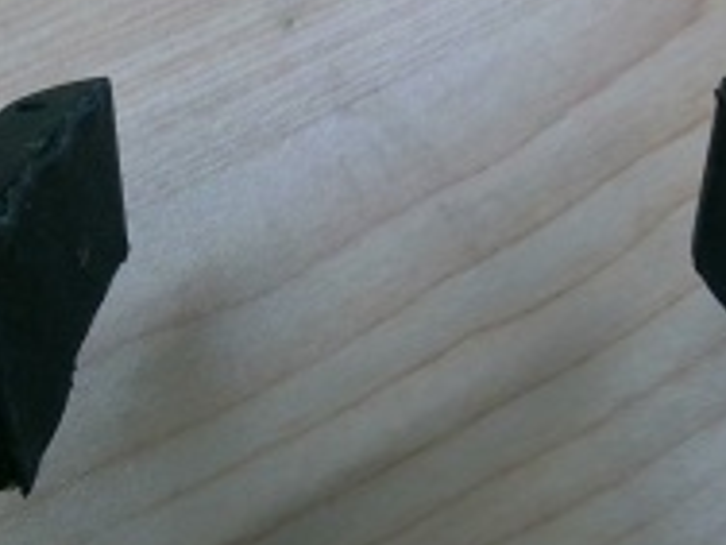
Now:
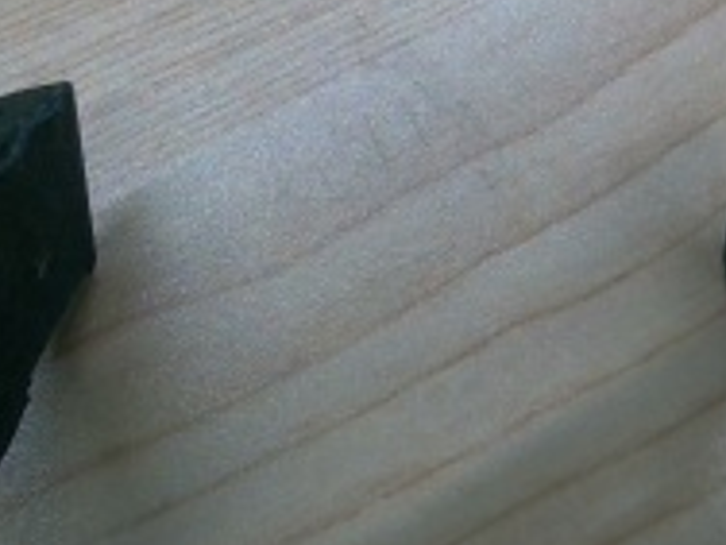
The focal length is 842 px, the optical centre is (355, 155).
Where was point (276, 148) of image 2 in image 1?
[264, 185]
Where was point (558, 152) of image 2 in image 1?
[506, 187]
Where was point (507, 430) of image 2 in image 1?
[463, 426]
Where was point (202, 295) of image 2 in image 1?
[203, 314]
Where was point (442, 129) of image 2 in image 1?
[407, 167]
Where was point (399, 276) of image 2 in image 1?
[371, 296]
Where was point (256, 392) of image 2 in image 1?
[251, 397]
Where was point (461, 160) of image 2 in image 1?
[424, 194]
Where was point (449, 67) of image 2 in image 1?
[413, 112]
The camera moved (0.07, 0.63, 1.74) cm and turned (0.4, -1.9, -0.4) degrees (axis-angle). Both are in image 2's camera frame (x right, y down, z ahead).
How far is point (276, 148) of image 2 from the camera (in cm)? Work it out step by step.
Same point in image 1: (264, 185)
Lens distortion: small
Without the rotation = (264, 185) rotated by (-0.4, 1.9, 0.4) degrees = (292, 190)
Disparity in y = 190 - 148 = 42 px
Pixels from centre = 190 - 155 = 35 px
Depth = (focal length * move down - pixels from centre * move ahead) / disparity = (842 * 0.63 - 35 * 1.74) / 42 = (530.46 - 60.9) / 42 = 469.56 / 42 = 11.2 cm
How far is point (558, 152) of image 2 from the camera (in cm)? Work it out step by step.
Same point in image 1: (506, 187)
Lens distortion: small
Without the rotation = (506, 187) rotated by (-0.4, 1.9, 0.4) degrees = (535, 194)
Disparity in y = 194 - 152 = 42 px
Pixels from centre = 194 - 155 = 39 px
Depth = (focal length * move down - pixels from centre * move ahead) / disparity = (842 * 0.63 - 39 * 1.74) / 42 = (530.46 - 67.86) / 42 = 462.6 / 42 = 11.0 cm
